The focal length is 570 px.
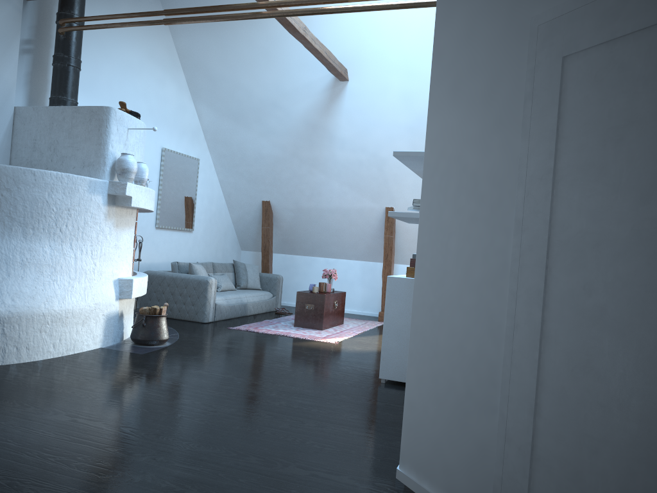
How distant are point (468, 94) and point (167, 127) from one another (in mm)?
6775

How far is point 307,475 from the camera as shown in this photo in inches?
109

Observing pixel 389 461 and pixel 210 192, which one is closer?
pixel 389 461

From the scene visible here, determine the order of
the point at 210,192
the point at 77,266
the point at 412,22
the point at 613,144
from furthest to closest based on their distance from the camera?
the point at 210,192 > the point at 412,22 > the point at 77,266 > the point at 613,144

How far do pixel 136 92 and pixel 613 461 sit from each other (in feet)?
24.8

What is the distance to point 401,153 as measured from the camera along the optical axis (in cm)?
413

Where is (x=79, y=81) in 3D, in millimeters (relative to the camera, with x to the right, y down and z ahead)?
(-2995, -1982, 6854)

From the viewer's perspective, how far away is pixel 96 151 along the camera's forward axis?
5.48 metres

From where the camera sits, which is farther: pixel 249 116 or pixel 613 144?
pixel 249 116

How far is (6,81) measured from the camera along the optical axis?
18.7 ft

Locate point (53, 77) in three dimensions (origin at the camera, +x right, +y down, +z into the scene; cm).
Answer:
(-294, -180, 609)

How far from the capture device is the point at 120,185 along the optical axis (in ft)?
17.9

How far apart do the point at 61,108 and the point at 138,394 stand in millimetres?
3212

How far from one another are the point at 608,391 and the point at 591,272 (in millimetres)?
382

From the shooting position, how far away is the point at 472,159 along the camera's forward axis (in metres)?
2.50

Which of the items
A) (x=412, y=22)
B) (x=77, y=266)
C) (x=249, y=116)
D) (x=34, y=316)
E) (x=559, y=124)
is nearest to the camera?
(x=559, y=124)

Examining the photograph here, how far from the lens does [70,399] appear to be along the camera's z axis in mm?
3694

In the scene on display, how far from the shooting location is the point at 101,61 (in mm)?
7155

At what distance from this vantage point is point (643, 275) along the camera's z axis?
1.71 meters

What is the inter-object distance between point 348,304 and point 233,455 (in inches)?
287

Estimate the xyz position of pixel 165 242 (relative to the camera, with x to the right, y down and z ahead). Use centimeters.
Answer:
(-248, -6, 869)

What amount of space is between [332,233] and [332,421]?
6402mm

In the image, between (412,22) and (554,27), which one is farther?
(412,22)
